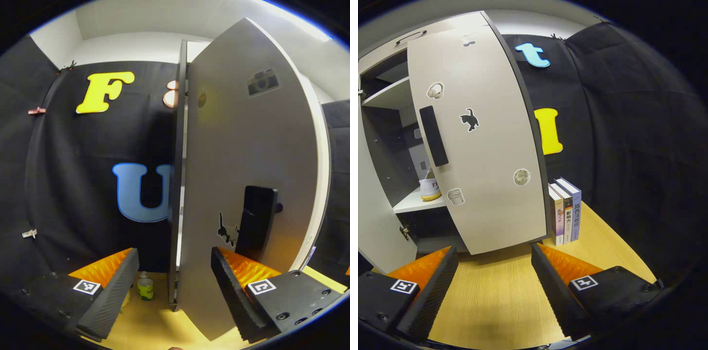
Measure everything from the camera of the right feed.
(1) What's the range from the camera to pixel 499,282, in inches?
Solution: ~15.2 inches
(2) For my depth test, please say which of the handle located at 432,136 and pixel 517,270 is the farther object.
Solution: pixel 517,270
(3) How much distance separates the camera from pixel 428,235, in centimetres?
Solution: ~46.7 centimetres
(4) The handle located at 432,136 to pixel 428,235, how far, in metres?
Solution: ~0.472 metres
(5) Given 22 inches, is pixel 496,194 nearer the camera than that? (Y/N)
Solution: Y
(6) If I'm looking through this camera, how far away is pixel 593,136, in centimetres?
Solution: ~95.9 centimetres
